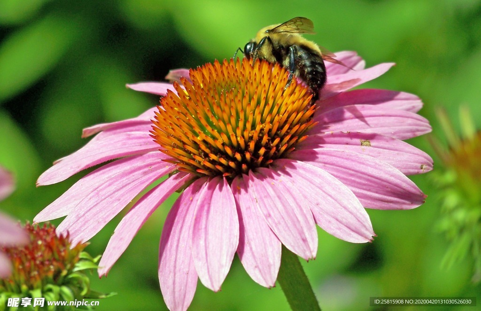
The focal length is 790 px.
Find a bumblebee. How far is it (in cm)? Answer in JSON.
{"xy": [292, 52], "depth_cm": 14.8}
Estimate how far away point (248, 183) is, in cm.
12.7
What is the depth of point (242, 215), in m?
0.123
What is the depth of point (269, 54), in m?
0.153
